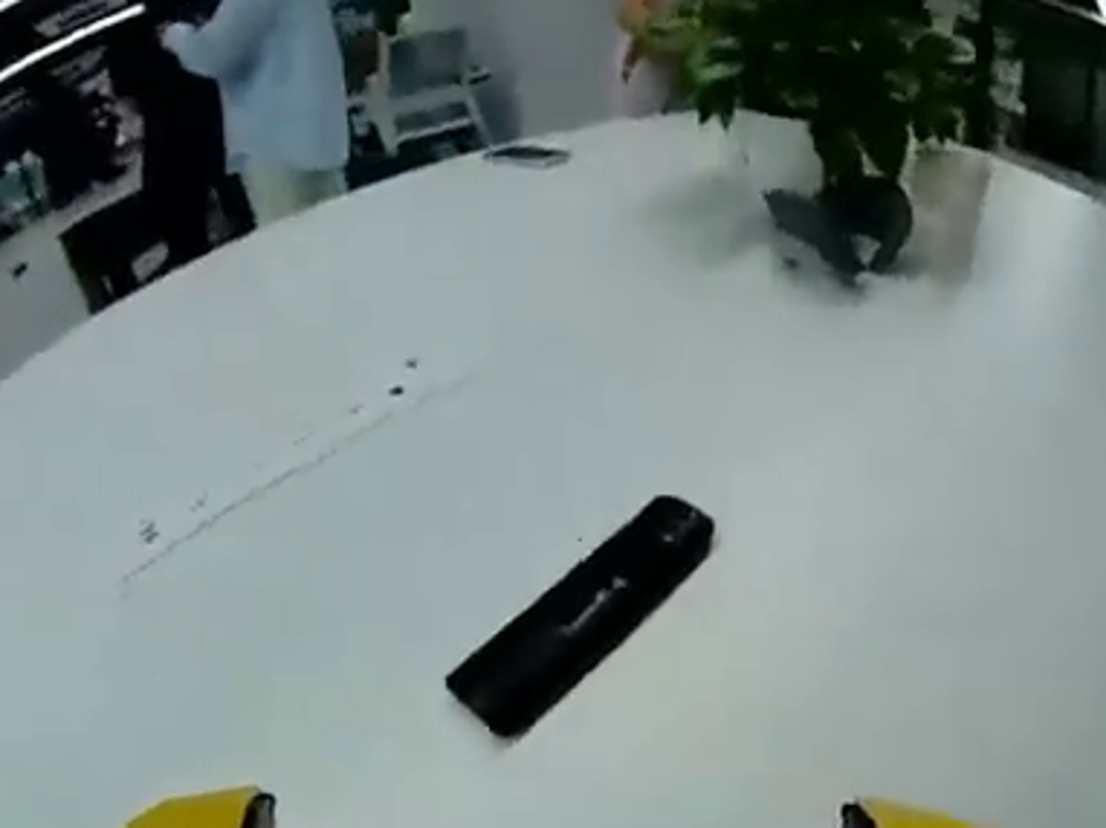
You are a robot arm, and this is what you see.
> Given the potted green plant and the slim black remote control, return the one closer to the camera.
The slim black remote control
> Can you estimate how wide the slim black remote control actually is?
~4.0 cm
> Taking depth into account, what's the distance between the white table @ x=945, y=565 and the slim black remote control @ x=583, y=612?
~19.9 cm
